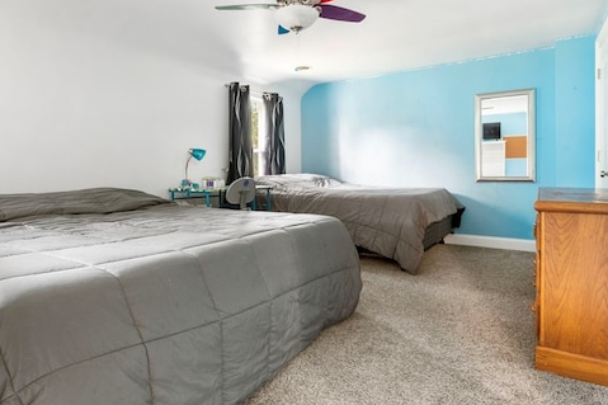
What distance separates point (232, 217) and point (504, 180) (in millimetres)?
3449

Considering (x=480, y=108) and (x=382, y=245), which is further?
(x=480, y=108)

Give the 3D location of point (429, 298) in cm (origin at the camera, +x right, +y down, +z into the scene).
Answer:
(86, 67, 283)

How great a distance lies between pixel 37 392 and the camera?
2.83 ft

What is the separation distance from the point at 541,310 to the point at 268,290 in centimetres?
122

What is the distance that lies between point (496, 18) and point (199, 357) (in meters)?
3.53

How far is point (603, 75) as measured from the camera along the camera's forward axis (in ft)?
11.3

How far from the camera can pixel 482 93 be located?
4.55 metres

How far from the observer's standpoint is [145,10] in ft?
9.14

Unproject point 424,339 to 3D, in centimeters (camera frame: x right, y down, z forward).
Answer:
(62, 72, 214)

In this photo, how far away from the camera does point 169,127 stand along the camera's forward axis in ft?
12.4

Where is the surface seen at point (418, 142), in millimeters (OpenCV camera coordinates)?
(1415, -762, 4995)

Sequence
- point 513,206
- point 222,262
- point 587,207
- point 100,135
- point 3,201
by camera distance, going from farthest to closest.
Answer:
point 513,206, point 100,135, point 3,201, point 587,207, point 222,262

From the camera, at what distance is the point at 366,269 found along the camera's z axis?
143 inches

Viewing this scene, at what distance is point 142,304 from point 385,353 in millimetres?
1278

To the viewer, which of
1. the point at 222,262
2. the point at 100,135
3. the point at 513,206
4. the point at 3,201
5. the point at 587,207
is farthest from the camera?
the point at 513,206

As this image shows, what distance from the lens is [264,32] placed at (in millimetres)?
3396

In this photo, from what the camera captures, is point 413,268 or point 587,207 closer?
point 587,207

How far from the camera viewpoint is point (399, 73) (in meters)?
5.04

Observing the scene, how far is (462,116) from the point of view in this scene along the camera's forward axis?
4.70 meters

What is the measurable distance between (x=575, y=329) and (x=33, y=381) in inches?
78.5

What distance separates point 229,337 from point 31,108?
2.44 m

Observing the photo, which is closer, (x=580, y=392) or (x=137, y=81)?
(x=580, y=392)
